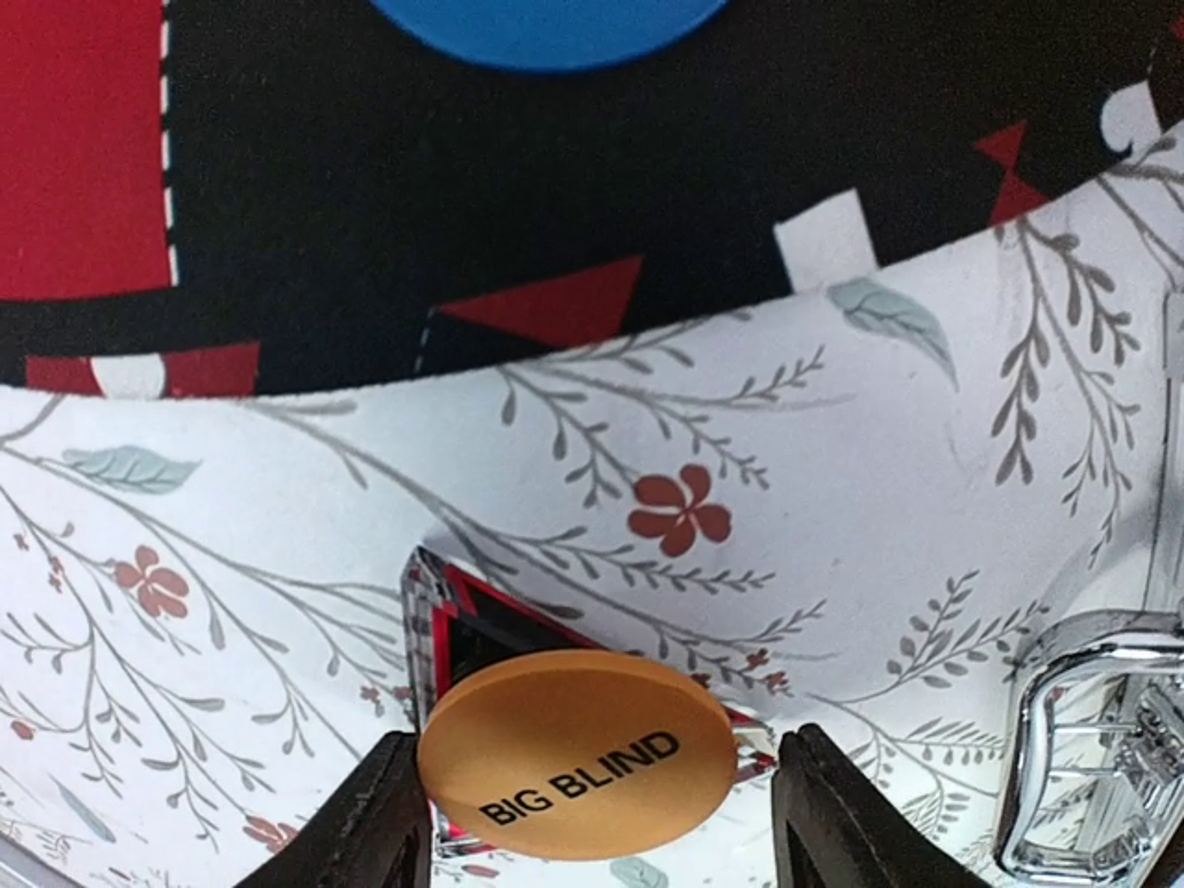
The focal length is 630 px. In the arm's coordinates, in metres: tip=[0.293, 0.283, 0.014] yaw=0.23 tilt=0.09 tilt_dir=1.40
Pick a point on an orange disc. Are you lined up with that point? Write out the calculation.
Orange disc: pixel (561, 753)
Where the gripper would land: (603, 763)
Gap right in the image ~ -0.006 m
Gap up in the image ~ 0.012 m
Image right, in the arm's axes = (cos(yaw), sin(yaw)) = (cos(0.23), sin(0.23)) = (0.974, 0.228)
Image up, in the arm's axes = (-sin(yaw), cos(yaw)) = (-0.228, 0.974)
Move = gap right * image right + gap up * image up = -0.006 * (0.974, 0.228) + 0.012 * (-0.228, 0.974) = (-0.009, 0.010) m
New position = tip + move = (0.293, 0.283) + (-0.009, 0.010) = (0.284, 0.293) m
Distance to move = sqrt((-0.009)**2 + 0.010**2) = 0.013 m
Lined up (within 0.02 m)? 0.013 < 0.02, so yes
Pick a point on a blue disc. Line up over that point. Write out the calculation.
Blue disc: pixel (520, 36)
Where the gripper would land: (603, 763)
Gap right in the image ~ -0.007 m
Gap up in the image ~ 0.102 m
Image right, in the arm's axes = (cos(yaw), sin(yaw)) = (cos(0.23), sin(0.23)) = (0.974, 0.228)
Image up, in the arm's axes = (-sin(yaw), cos(yaw)) = (-0.228, 0.974)
Move = gap right * image right + gap up * image up = -0.007 * (0.974, 0.228) + 0.102 * (-0.228, 0.974) = (-0.030, 0.098) m
New position = tip + move = (0.293, 0.283) + (-0.030, 0.098) = (0.263, 0.381) m
Distance to move = sqrt((-0.030)**2 + 0.098**2) = 0.102 m
Lined up before the move (within 0.02 m)? 0.102 >= 0.02, so no
